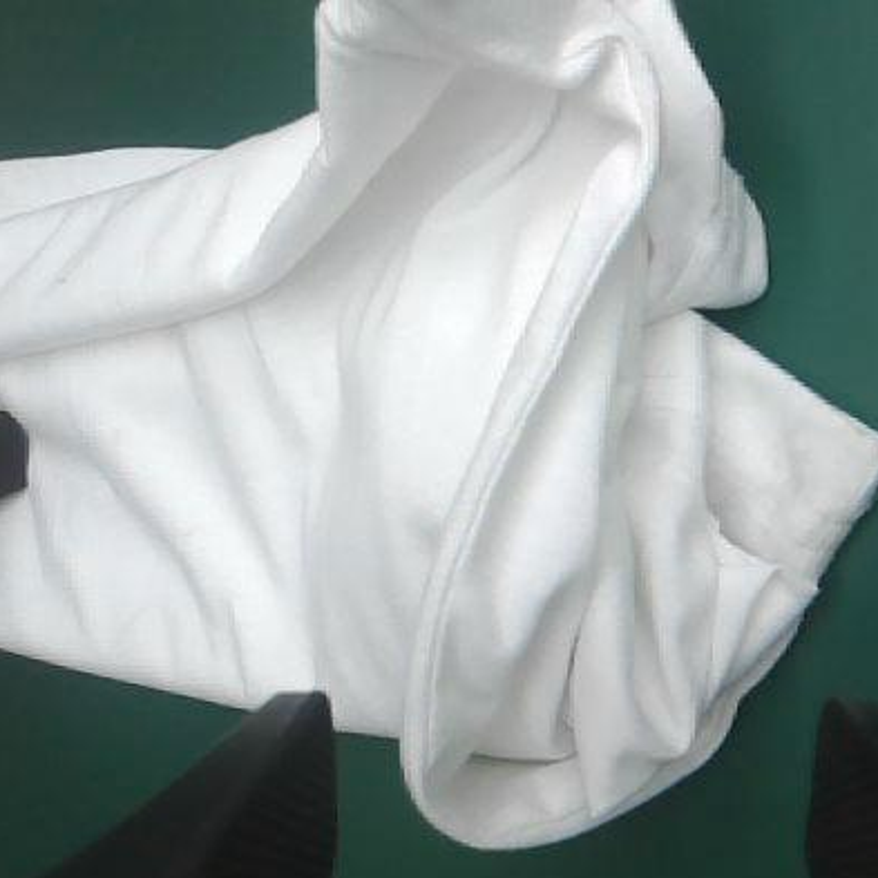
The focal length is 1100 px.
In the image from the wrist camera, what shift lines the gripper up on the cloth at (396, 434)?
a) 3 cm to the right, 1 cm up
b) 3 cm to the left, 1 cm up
b
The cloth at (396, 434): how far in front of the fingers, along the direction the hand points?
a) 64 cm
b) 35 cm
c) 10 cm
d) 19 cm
c
